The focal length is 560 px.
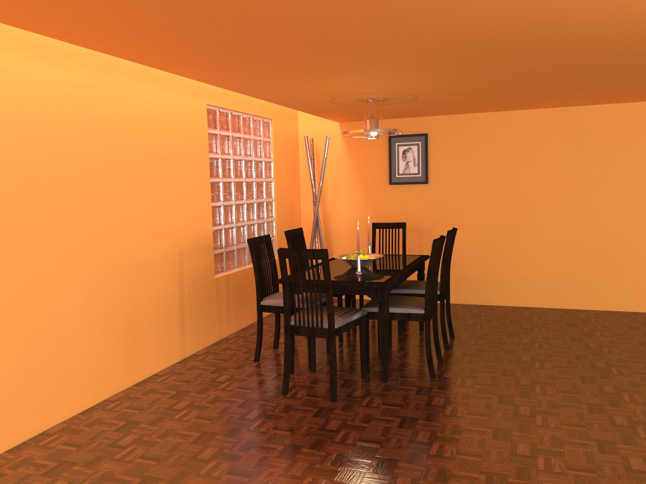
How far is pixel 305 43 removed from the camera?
234 cm

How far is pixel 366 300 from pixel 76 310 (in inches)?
121

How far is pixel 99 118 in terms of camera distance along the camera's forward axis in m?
2.97

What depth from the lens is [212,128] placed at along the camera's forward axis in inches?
160

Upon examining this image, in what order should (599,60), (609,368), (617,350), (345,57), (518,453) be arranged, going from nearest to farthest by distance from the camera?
(518,453) → (345,57) → (599,60) → (609,368) → (617,350)

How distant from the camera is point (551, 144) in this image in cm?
474

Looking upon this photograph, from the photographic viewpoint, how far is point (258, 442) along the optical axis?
2474mm

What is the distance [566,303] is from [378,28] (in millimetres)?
3550

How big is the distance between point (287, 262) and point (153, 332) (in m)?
2.05

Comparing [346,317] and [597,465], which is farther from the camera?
[346,317]

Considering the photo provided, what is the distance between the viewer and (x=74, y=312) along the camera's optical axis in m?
2.82

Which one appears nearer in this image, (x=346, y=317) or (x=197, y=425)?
(x=197, y=425)

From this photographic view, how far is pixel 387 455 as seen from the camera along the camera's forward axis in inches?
91.1

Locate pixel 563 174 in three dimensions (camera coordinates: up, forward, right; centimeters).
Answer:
(57, 473, 203)

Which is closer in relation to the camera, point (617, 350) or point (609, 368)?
point (609, 368)

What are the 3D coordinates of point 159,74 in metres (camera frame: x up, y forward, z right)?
(1.04, 3.45, -1.01)

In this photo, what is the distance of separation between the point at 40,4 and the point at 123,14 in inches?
9.8

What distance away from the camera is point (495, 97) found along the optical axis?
13.3 ft

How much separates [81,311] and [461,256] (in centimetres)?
336

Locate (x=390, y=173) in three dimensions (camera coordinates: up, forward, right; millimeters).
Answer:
(638, 5217, 627)

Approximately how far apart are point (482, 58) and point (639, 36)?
67 centimetres

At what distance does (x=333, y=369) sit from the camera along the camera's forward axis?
291cm

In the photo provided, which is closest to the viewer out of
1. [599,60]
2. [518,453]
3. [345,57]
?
[518,453]
